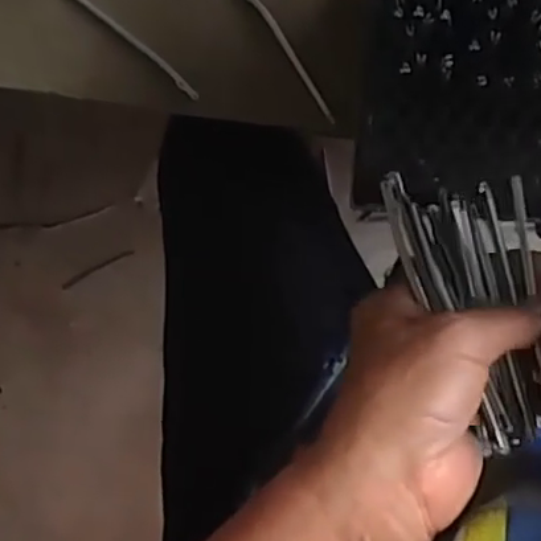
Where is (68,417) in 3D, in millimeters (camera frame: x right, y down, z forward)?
(-259, 188, 1019)

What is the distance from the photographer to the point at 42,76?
1.576ft

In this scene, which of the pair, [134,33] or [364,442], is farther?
[134,33]

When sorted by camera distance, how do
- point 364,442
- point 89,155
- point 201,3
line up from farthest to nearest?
point 89,155 > point 201,3 > point 364,442

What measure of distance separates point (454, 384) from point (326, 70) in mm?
232

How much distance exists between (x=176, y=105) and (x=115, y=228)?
0.57 metres

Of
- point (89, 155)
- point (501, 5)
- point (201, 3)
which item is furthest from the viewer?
point (89, 155)

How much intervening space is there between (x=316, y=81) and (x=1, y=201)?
2.204 feet

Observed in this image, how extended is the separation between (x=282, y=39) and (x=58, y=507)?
2.467ft

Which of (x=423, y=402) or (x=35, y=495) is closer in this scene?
(x=423, y=402)

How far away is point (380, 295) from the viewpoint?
33.2 centimetres

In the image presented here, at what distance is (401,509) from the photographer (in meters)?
0.28

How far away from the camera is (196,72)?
47.0 centimetres

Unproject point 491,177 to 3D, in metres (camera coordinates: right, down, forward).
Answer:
(0.100, -0.042, 0.355)

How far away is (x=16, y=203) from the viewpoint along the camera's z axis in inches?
40.05

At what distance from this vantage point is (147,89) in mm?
472

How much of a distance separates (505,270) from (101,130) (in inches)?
29.62

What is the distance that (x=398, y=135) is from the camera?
365 mm

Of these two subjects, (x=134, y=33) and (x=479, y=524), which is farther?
(x=134, y=33)

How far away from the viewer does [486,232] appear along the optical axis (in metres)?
0.34

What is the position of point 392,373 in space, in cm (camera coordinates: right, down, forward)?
(4.4, 3.8, 28.7)

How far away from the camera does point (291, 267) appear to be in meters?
0.49

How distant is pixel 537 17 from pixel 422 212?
3.54 inches
